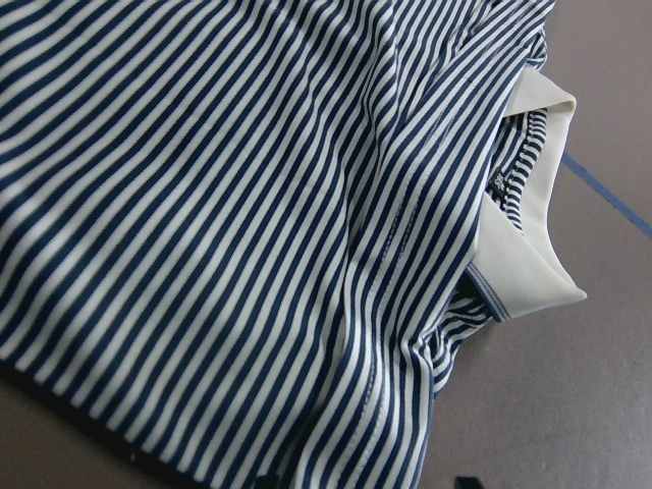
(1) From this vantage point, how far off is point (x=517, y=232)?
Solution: About 8.5 inches.
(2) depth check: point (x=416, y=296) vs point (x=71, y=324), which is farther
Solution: Point (x=416, y=296).
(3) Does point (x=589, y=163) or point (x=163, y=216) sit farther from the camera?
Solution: Point (x=589, y=163).
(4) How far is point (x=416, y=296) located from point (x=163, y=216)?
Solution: About 4.2 inches.
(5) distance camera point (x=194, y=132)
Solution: About 7.6 inches.
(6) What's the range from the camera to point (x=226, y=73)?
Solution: About 8.2 inches.
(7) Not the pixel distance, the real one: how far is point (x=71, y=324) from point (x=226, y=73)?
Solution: About 4.8 inches.
